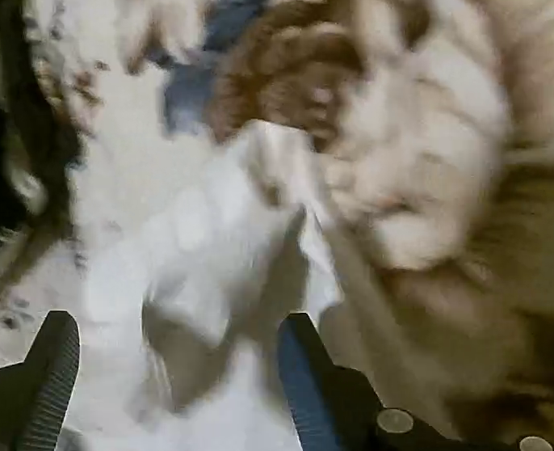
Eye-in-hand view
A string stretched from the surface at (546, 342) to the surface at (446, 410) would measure 0.059 m.
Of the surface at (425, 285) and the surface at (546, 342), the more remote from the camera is the surface at (425, 285).
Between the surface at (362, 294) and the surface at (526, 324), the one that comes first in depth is the surface at (526, 324).
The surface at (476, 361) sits 0.199 m from the camera.
